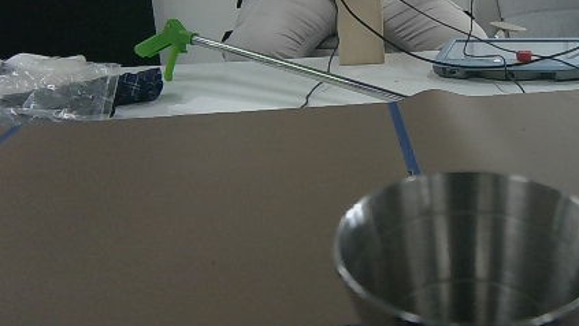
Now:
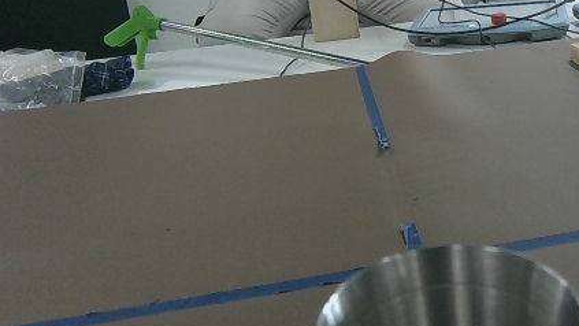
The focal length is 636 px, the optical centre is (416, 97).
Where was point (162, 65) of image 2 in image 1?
[189, 77]
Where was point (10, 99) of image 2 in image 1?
[45, 106]
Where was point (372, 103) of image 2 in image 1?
[406, 143]
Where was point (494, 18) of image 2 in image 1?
[519, 55]
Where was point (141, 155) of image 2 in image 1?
[182, 181]
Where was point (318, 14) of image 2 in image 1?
[345, 38]
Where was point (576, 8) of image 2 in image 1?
out of view
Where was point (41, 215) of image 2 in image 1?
[89, 238]
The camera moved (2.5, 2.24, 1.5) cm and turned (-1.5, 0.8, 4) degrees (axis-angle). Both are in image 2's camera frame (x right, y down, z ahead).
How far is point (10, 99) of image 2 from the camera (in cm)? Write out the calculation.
In image 1: (45, 106)
Lens distortion: small
Corrected for the turn = (45, 106) rotated by (1.5, -0.8, -4) degrees = (34, 116)
Parallax in x = 34 - 10 = 24 px
Pixels from centre = 34 - 416 = -382 px
Depth = (focal length * move right - pixels from centre * move ahead) / parallax = (636 * 2.5 - (-382) * 1.5) / 24 = (1590 - (-573)) / 24 = 2163 / 24 = 90.1 cm
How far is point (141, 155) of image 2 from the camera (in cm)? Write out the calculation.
In image 1: (182, 181)
Lens distortion: small
Corrected for the turn = (182, 181) rotated by (1.5, -0.8, -4) degrees = (179, 181)
Parallax in x = 179 - 141 = 38 px
Pixels from centre = 179 - 416 = -237 px
Depth = (focal length * move right - pixels from centre * move ahead) / parallax = (636 * 2.5 - (-237) * 1.5) / 38 = (1590 - (-355.5)) / 38 = 1945.5 / 38 = 51.2 cm
